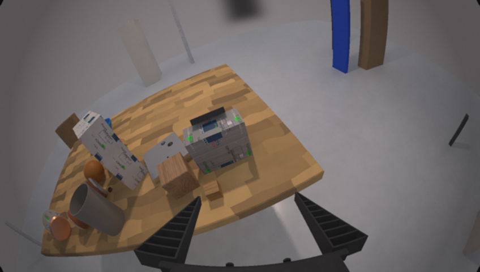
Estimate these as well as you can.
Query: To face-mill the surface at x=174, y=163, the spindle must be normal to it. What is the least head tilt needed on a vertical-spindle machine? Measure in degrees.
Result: 0
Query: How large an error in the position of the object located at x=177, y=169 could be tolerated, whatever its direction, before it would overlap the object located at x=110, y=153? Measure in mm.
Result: 79
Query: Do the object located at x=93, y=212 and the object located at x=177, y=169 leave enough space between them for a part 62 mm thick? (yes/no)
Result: Yes
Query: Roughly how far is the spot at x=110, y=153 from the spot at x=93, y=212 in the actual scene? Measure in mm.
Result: 119
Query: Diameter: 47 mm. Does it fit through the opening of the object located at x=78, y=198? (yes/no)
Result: Yes
